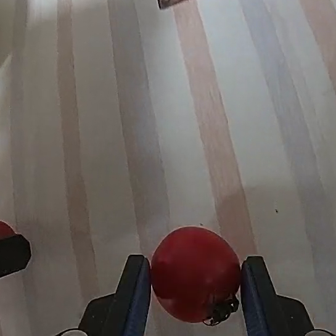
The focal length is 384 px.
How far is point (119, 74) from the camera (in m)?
0.199
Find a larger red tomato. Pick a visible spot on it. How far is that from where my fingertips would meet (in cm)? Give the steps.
Where the fingertips would meet: pixel (197, 276), depth ≈ 12.9 cm
Larger red tomato: pixel (193, 272), depth ≈ 11.7 cm
Ahead = object depth − fingertip depth = 11.7 − 12.9 = -1.2 cm
Right of the fingertips ≈ -0.1 cm
Down from the fingertips ≈ -0.5 cm
Distance = √(ahead² + right² + down²) = √((-1.2)² + (-0.1)² + (-0.5)²) = 1.3 cm
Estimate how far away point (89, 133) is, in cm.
19.8
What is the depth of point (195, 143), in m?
0.176
